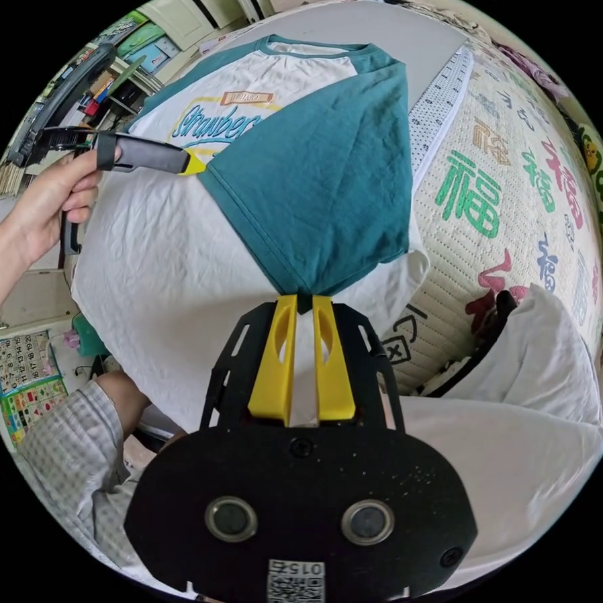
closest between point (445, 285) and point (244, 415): Point (244, 415)
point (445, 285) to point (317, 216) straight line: 17.6 centimeters
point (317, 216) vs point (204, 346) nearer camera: Point (317, 216)
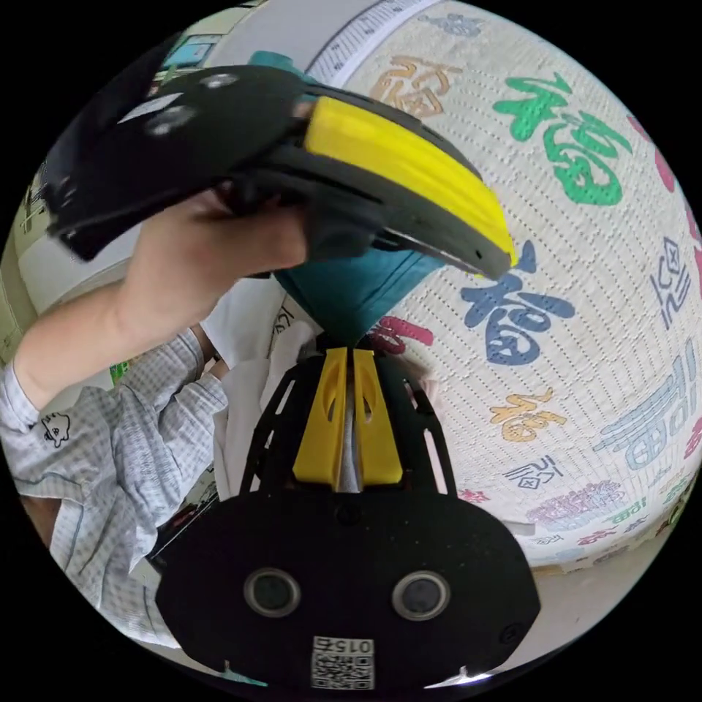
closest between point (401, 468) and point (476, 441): Point (401, 468)
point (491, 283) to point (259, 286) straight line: 34.4 centimeters
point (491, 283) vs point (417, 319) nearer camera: Point (491, 283)
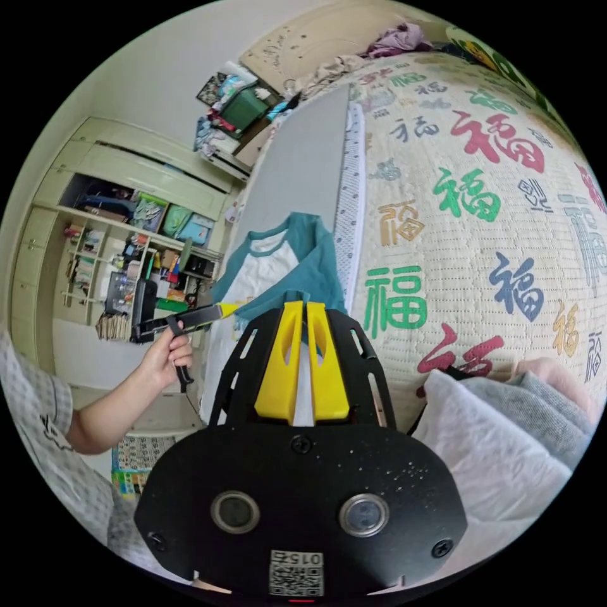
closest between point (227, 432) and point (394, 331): Point (227, 432)
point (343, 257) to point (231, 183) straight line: 286.5 centimeters
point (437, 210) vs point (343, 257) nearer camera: Point (437, 210)
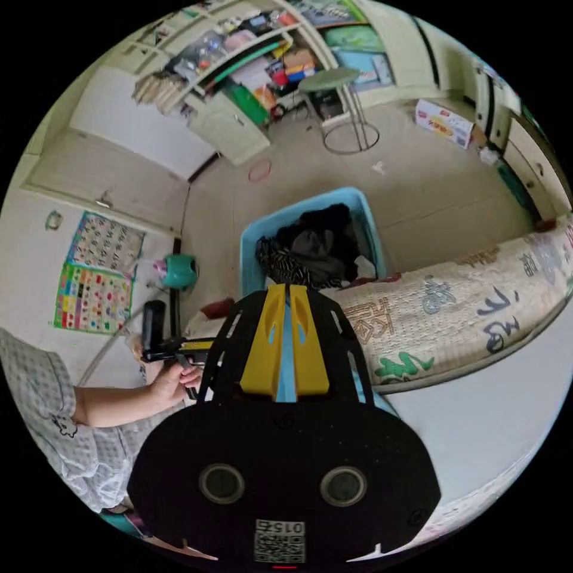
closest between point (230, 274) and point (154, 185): Point (230, 274)
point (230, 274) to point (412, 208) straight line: 121.9 centimeters
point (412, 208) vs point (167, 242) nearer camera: Point (412, 208)
